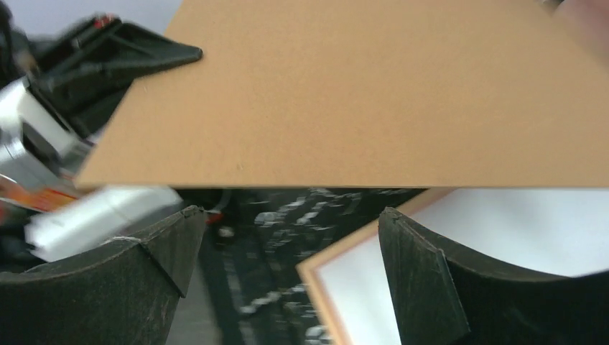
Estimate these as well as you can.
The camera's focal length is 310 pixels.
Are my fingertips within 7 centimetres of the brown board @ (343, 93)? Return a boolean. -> False
